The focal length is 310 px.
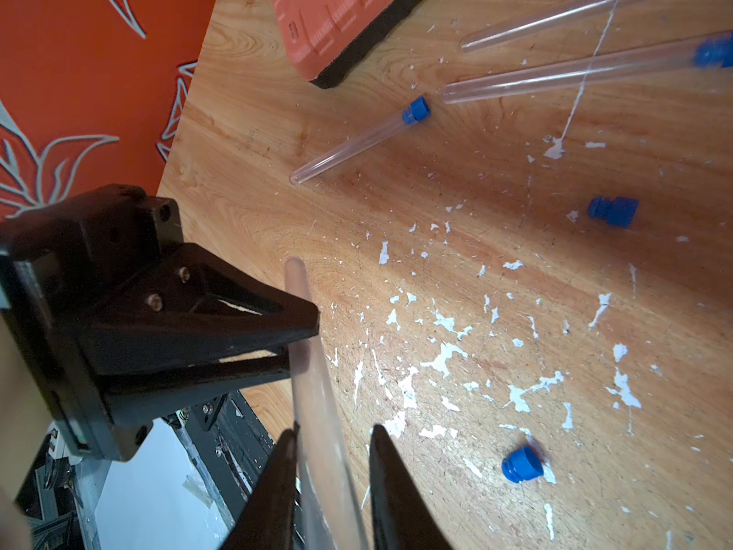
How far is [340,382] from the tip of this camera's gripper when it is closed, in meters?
0.204

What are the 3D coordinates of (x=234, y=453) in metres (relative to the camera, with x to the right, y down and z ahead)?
(-0.162, 0.203, 0.365)

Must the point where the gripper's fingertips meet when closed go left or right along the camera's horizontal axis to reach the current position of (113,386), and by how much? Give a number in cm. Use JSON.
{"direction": "left", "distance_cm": 8.6}

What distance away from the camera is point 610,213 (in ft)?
0.639

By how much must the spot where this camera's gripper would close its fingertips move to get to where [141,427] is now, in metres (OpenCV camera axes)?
(-0.091, 0.015, 0.033)

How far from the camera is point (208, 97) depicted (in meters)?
0.466

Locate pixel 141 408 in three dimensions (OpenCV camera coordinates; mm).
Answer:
(-88, 48, 112)

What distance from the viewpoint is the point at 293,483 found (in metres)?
0.080

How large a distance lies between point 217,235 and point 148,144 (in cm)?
27.4

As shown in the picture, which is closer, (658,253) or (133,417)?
(133,417)

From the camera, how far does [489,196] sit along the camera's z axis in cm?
23.9

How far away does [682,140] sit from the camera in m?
0.191

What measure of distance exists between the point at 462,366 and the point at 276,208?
25.7 cm

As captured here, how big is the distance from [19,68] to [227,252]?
0.375 metres

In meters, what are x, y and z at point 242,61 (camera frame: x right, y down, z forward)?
(-0.182, -0.290, 0.424)

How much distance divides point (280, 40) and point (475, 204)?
13.18 inches

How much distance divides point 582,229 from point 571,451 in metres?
0.128

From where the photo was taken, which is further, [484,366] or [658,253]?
[484,366]

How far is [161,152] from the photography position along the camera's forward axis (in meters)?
0.545

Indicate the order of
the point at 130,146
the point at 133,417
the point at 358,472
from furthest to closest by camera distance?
the point at 130,146 > the point at 358,472 > the point at 133,417

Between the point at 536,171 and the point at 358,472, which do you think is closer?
the point at 536,171

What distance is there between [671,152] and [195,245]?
264 mm

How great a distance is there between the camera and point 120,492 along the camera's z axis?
20.14 inches

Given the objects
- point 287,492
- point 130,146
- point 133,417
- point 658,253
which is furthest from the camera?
point 130,146

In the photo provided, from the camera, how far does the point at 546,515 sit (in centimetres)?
20.9

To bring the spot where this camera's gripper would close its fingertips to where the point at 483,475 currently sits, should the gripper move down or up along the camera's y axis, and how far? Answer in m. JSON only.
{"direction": "down", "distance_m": 0.082}

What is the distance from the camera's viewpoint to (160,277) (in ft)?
0.385
